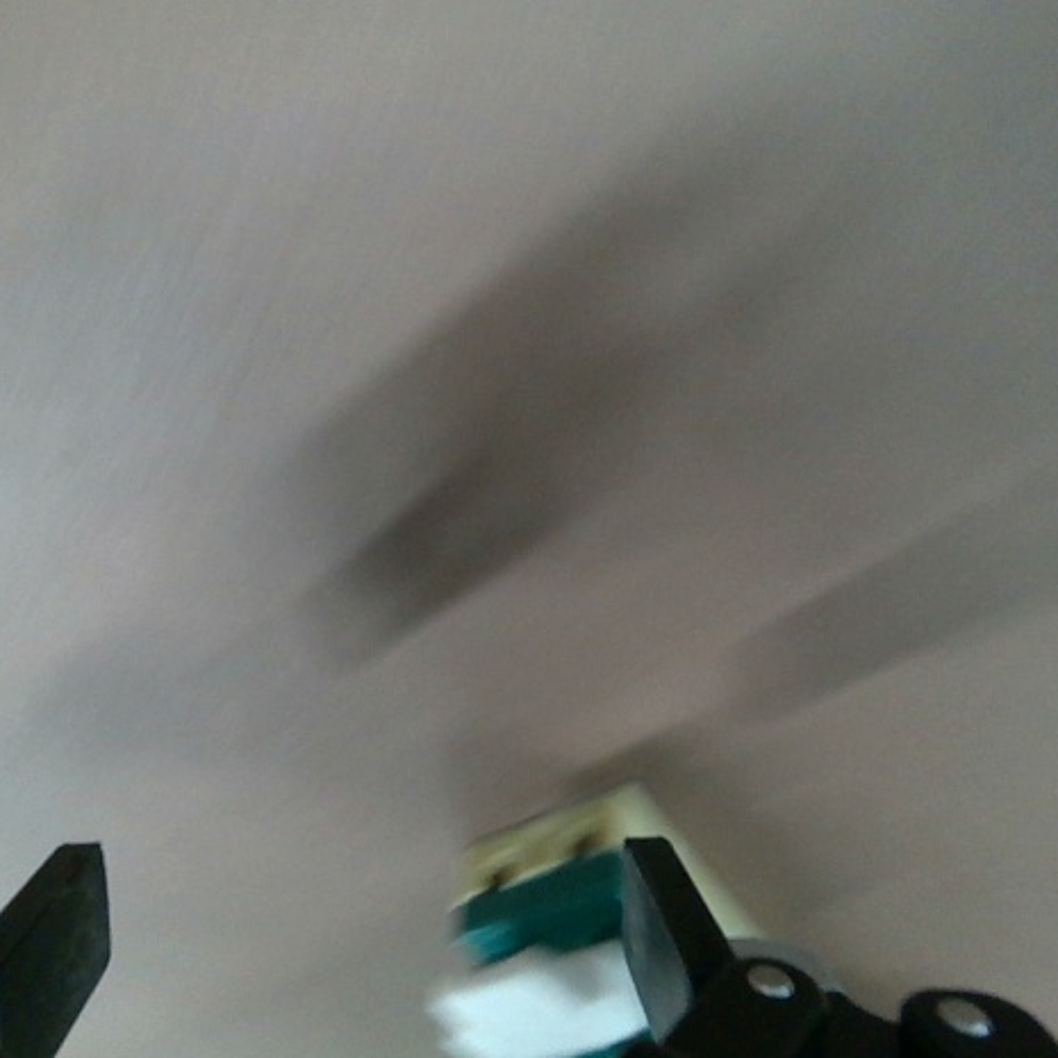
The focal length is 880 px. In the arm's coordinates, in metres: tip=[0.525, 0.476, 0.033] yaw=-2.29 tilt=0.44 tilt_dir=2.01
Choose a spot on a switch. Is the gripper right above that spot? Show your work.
Switch: pixel (567, 952)
Going straight down, the gripper lands at: (401, 730)
Gap right in the image ≈ 0.039 m
Gap up in the image ≈ -0.030 m
Image right, in the arm's axes = (cos(yaw), sin(yaw)) = (cos(-2.29), sin(-2.29)) = (-0.659, -0.752)
Image up, in the arm's axes = (-sin(yaw), cos(yaw)) = (0.752, -0.659)
Move = gap right × image right + gap up × image up = 0.039 × (-0.659, -0.752) + (-0.030) × (0.752, -0.659) = (-0.048, -0.010) m
Target = tip + move = (0.525, 0.476) + (-0.048, -0.010) = (0.477, 0.466) m
Distance to move = √((-0.048)² + (-0.010)²) = 0.049 m
Lined up (within 0.02 m)? 0.049 ≥ 0.02, so no
